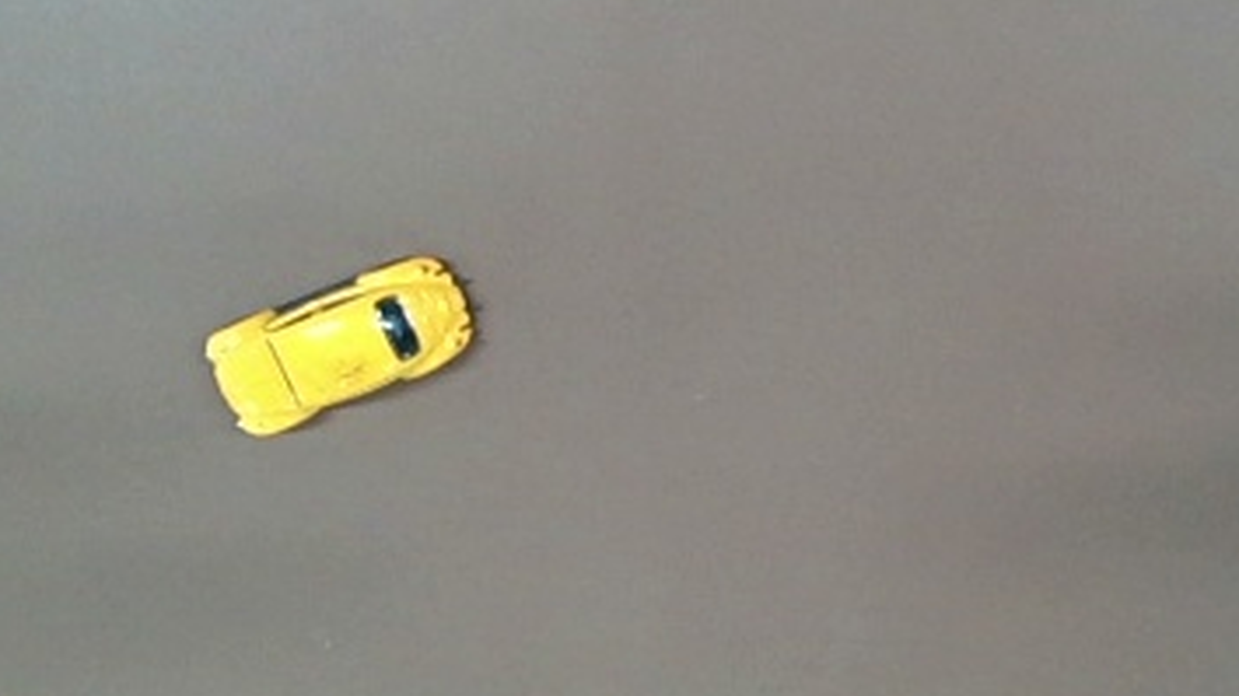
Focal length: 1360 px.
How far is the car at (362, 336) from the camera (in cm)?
53.5
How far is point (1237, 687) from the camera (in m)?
0.58
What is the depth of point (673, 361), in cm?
55.6
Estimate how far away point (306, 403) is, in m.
0.53
